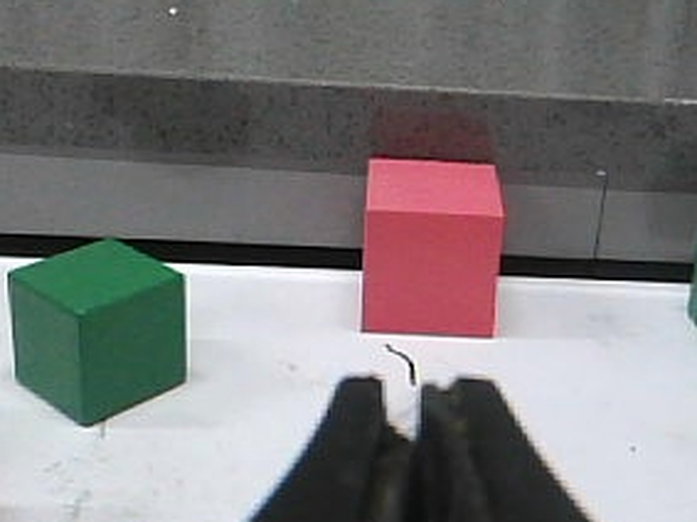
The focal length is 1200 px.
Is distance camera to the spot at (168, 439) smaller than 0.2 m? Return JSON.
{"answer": false}
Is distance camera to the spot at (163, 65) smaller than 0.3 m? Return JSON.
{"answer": false}
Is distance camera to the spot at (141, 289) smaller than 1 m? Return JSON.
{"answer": true}
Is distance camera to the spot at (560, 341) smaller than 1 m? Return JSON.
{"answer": true}
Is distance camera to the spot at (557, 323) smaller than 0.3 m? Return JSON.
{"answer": false}
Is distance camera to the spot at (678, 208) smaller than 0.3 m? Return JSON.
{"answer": false}
